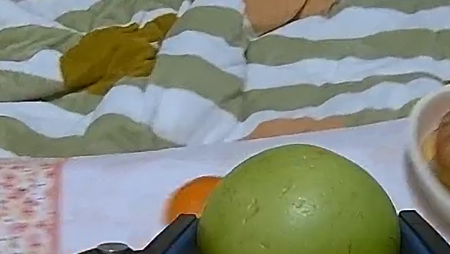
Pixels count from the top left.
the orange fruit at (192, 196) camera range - 0.339 meters.
